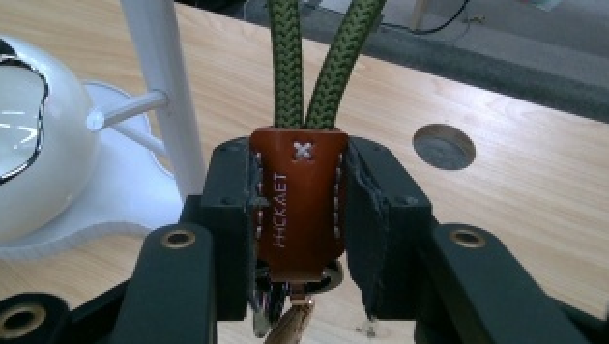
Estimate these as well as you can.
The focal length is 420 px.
The post or point (372,165): which one is nearer the camera? If something is missing from the image, reply skip.

point (372,165)

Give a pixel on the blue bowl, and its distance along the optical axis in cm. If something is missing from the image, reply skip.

skip

